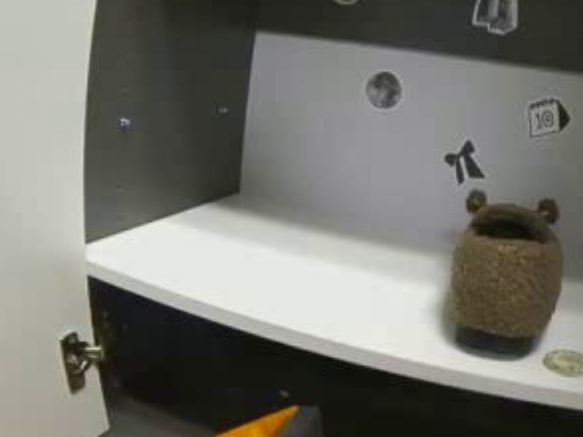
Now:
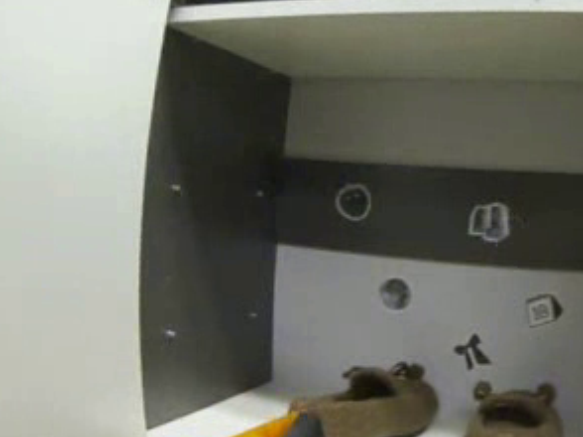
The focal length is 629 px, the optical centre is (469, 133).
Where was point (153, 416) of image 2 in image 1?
[96, 225]
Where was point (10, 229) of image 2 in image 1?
out of view
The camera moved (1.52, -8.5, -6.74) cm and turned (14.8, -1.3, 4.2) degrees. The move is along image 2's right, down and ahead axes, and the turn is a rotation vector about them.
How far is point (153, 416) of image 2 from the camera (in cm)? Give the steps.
Match in image 1: (96, 225)
Lens distortion: too large to triangulate
Depth by eye ≈ 49.7 cm
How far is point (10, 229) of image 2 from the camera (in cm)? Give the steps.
Match in image 1: out of view, so can't triangulate
Depth by eye ≈ 35.6 cm
